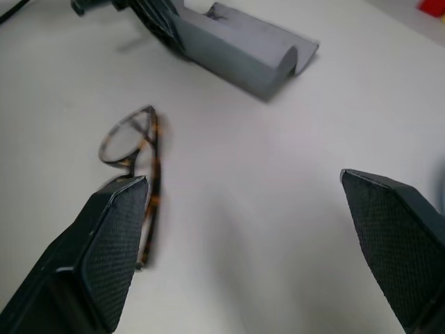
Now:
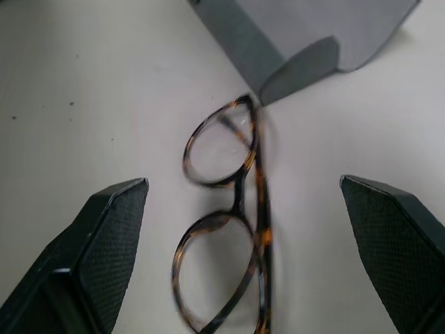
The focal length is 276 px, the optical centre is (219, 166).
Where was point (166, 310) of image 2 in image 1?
hidden
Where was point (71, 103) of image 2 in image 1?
out of view
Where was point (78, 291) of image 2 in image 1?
on the gripper
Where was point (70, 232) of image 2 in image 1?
on the gripper
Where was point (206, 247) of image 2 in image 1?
hidden
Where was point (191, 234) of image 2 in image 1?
hidden
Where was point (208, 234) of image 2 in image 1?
hidden
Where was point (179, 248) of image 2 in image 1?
hidden
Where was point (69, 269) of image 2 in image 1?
on the gripper
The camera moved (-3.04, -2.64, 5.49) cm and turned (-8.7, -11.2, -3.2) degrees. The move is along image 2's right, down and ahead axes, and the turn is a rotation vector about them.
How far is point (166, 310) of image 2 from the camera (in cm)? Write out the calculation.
Same point in image 1: hidden, so can't triangulate
Depth ≈ 12.0 cm
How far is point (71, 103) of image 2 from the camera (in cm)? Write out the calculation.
Same point in image 1: out of view, so can't triangulate
Depth ≈ 19.1 cm
